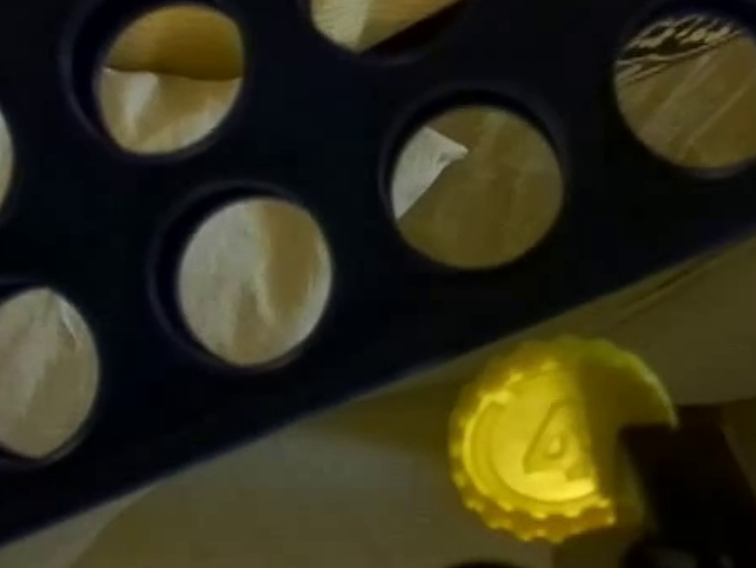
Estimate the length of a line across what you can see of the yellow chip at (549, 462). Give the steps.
Real span ≈ 3.1 cm
Opposite edges: (514, 536), (607, 340)
Span in pixels = √((607 - 514)² + (536 - 340)²) = 217 px
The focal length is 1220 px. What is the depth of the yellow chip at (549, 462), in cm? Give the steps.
Depth = focal length × real span / span in pixels = 1220 × 3.1 / 217 = 17.4 cm
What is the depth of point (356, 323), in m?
0.172
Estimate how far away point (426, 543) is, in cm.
160.1
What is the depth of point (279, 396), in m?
0.173
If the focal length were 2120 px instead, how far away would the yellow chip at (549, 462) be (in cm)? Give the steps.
Depth = focal length × real span / span in pixels = 2120 × 3.1 / 217 = 30.3 cm
